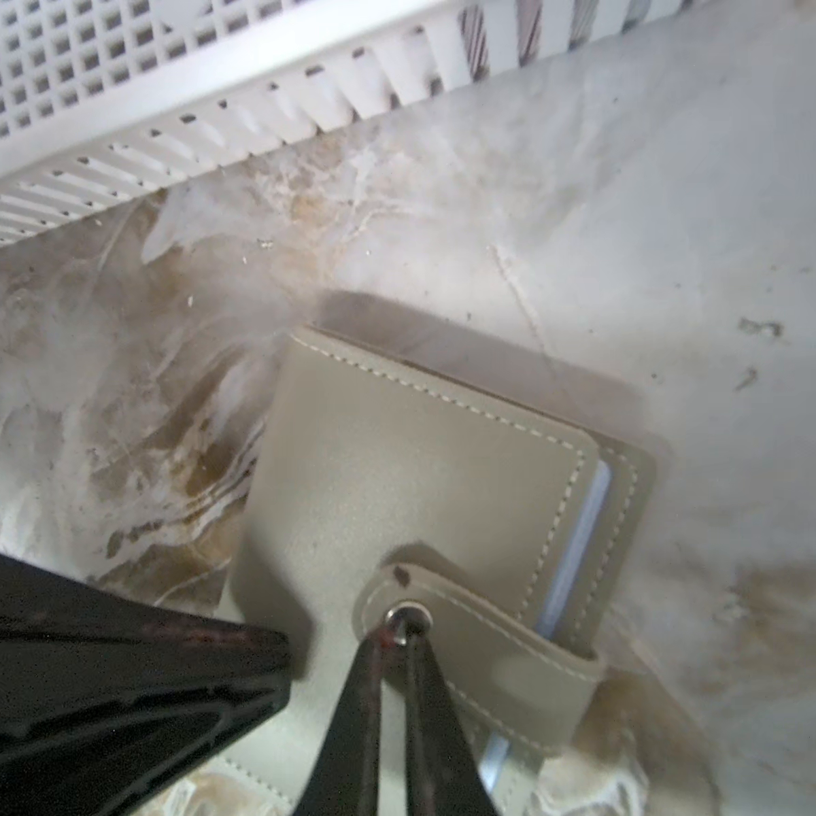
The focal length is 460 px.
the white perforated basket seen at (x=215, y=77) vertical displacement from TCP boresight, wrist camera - Up by 0.099 metres.
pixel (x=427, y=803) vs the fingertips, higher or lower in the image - Lower.
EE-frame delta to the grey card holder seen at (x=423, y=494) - Right by 0.005 metres, up by 0.031 metres, forward by 0.014 metres.
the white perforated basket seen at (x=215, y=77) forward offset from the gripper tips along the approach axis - 0.026 metres.
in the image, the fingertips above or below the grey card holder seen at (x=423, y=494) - Below.
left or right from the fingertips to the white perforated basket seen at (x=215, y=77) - Left.
